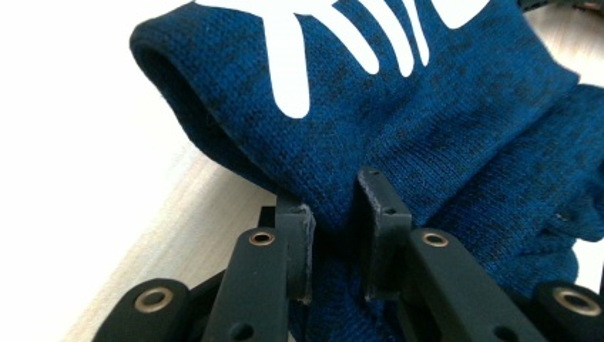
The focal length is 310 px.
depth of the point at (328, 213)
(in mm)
89 millimetres
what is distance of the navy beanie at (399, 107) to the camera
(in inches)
5.5 inches
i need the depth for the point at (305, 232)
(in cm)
8.0 centimetres
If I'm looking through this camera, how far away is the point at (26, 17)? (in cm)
12.9 centimetres
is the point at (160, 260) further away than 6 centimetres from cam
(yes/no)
yes
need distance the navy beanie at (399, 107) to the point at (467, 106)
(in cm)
5.0 centimetres
